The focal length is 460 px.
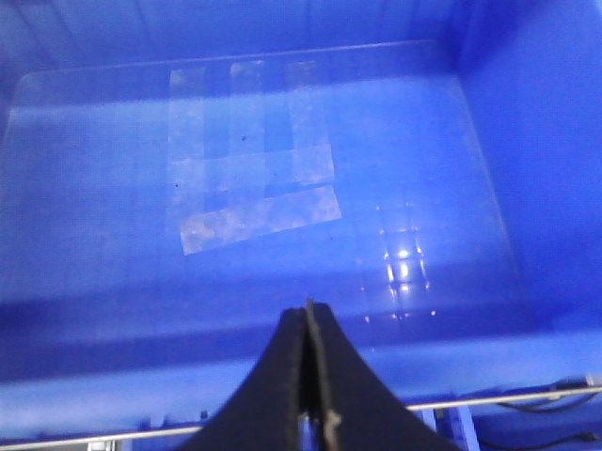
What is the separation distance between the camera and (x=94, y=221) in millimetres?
358

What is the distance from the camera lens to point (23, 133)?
38.9 cm

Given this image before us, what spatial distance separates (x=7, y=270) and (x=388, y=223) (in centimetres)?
28.6

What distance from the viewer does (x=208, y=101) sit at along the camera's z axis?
1.318ft

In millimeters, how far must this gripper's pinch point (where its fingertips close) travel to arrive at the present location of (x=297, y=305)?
218

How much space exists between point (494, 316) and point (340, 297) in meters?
0.109

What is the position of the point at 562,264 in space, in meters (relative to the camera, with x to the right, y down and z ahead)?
(0.158, 0.030, 0.285)

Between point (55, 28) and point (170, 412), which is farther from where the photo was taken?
point (55, 28)

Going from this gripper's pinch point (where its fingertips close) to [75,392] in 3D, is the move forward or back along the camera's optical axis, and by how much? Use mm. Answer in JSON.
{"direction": "forward", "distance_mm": 46}

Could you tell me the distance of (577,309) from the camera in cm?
27.5

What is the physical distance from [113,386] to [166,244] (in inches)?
7.80

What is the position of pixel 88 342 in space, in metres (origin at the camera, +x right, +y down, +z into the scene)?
(-0.150, 0.088, 0.324)

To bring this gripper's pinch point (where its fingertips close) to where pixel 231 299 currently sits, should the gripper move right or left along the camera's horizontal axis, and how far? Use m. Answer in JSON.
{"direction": "left", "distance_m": 0.054}

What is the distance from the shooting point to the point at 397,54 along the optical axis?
16.44 inches

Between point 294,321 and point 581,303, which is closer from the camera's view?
point 294,321

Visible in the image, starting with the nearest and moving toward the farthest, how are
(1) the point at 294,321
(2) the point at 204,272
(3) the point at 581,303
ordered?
(1) the point at 294,321, (3) the point at 581,303, (2) the point at 204,272

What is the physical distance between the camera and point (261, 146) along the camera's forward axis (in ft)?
1.264

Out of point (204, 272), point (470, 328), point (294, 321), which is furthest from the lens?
point (204, 272)

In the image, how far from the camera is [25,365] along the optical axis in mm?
316

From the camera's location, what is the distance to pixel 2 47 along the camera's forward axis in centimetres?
38.5

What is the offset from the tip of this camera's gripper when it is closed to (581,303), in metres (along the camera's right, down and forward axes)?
(0.160, 0.019, 0.153)

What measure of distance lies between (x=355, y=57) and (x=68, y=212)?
0.275 m

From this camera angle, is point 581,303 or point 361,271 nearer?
point 581,303

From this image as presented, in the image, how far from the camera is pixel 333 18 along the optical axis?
1.285ft

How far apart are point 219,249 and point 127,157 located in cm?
11.3

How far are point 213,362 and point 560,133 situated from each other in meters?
0.266

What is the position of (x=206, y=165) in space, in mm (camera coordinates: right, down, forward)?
(-81, -41, 379)
